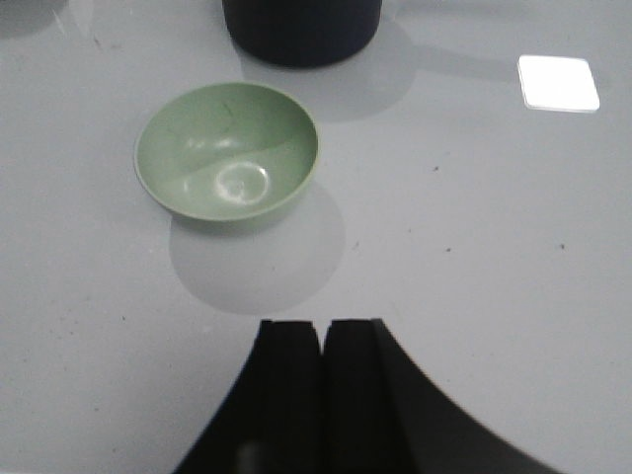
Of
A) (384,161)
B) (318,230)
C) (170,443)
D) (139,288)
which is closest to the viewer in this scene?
(170,443)

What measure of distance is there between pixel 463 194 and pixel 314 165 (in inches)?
5.42

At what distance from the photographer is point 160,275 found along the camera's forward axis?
0.361 metres

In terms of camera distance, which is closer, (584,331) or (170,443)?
(170,443)

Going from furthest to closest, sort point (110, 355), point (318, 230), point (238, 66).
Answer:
point (238, 66) → point (318, 230) → point (110, 355)

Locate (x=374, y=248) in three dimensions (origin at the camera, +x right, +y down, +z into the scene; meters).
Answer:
(0.048, 0.018, 0.374)

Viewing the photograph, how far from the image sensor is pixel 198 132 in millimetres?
419

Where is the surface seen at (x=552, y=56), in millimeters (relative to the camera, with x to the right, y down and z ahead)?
(240, -169, 491)

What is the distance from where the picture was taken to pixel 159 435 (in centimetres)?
30.4

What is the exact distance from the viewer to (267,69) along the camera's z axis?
48.1 cm

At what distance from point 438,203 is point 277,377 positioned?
1.078 feet

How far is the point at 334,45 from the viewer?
459 millimetres

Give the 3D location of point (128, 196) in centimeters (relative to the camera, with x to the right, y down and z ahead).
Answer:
(-15.1, -2.4, 40.0)

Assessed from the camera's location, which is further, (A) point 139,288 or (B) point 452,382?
(A) point 139,288

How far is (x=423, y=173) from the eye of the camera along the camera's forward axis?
1.355 ft

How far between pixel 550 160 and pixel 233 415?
0.413 meters

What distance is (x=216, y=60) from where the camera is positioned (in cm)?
48.6

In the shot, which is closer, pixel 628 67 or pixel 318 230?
pixel 318 230

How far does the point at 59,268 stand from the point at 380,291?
0.780 feet

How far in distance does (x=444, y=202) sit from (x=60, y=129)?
0.340 metres

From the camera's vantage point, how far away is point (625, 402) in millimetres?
316

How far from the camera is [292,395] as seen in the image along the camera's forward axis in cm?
8.5

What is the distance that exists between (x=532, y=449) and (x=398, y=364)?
0.866 ft
